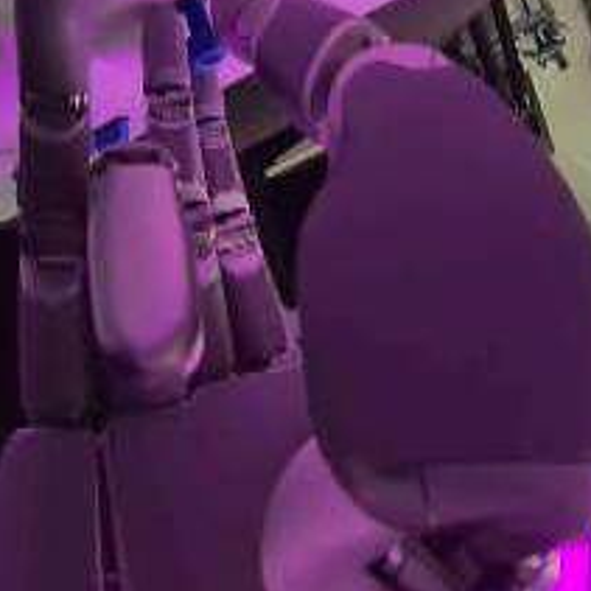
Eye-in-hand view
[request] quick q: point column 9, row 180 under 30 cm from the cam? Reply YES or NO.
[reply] YES
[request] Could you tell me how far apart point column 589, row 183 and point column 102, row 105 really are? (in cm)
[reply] 339.7 cm
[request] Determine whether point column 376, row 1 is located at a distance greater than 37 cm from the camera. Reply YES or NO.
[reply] NO
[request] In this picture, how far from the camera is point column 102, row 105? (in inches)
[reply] 6.3 in
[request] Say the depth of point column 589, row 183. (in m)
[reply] 2.442 m
